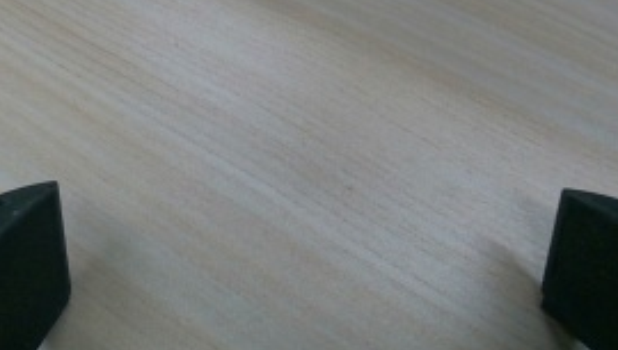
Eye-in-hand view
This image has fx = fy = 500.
Input: From this vantage point, how far off is the surface at (287, 245)? Round it.
Output: Around 10 centimeters.
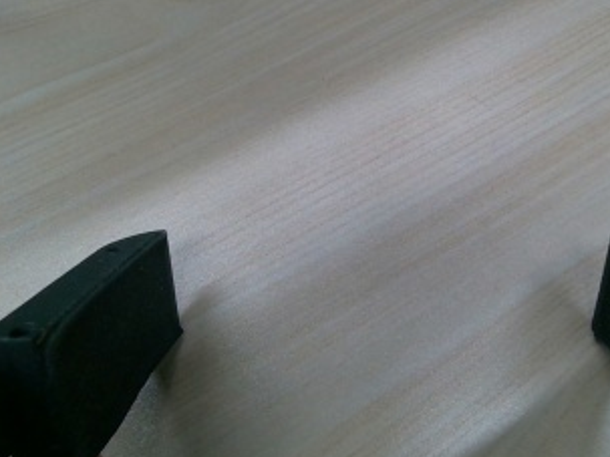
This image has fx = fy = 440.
Input: From this vantage point, how far off is the surface at (534, 300)? Round it.
Output: Around 10 centimeters.
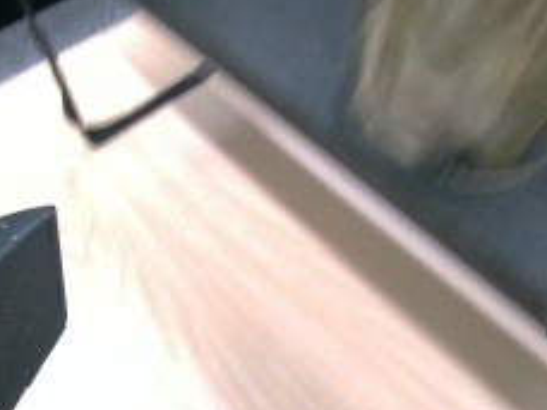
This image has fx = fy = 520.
Input: From this vantage point, how far off is the surface at (490, 399)? Round it.
Output: Around 32 centimeters.
